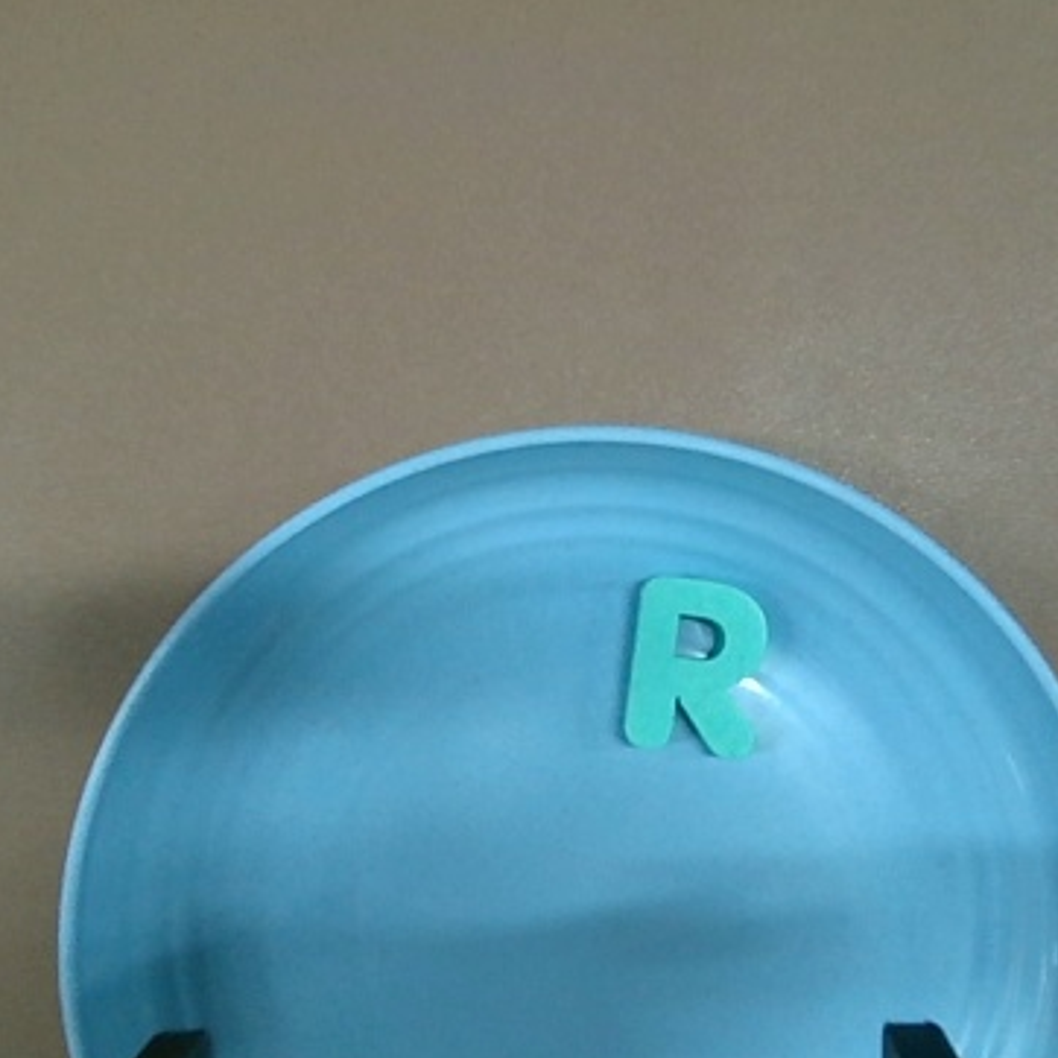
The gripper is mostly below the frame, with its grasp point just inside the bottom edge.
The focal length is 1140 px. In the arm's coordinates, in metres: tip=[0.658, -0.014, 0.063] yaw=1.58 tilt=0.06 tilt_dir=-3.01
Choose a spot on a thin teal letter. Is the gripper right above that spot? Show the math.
Thin teal letter: at (667, 682)
Spot straight below the gripper: (571, 910)
Gap right in the image ≈ 0.020 m
Gap up in the image ≈ 0.047 m
Image right, in the arm's axes = (cos(yaw), sin(yaw)) = (cos(1.58), sin(1.58)) = (-0.009, 1.000)
Image up, in the arm's axes = (-sin(yaw), cos(yaw)) = (-1.000, -0.009)
Move = gap right × image right + gap up × image up = 0.020 × (-0.009, 1.000) + 0.047 × (-1.000, -0.009) = (-0.047, 0.020) m
Goal = tip + move = (0.658, -0.014) + (-0.047, 0.020) = (0.611, 0.006) m
Length of the move = √((-0.047)² + 0.020²) = 0.051 m
Lined up (within 0.02 m)? 0.051 ≥ 0.02, so no
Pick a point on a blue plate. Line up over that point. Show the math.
Blue plate: at (545, 968)
Spot straight below the gripper: (571, 910)
Gap right in the image ≈ -0.005 m
Gap up in the image ≈ -0.012 m
Image right, in the arm's axes = (cos(yaw), sin(yaw)) = (cos(1.58), sin(1.58)) = (-0.009, 1.000)
Image up, in the arm's axes = (-sin(yaw), cos(yaw)) = (-1.000, -0.009)
Move = gap right × image right + gap up × image up = -0.005 × (-0.009, 1.000) + (-0.012) × (-1.000, -0.009) = (0.012, -0.005) m
Goal = tip + move = (0.658, -0.014) + (0.012, -0.005) = (0.670, -0.019) m
Length of the move = √(0.012² + (-0.005)²) = 0.013 m
Lined up before the move (within 0.02 m)? 0.013 < 0.02, so yes
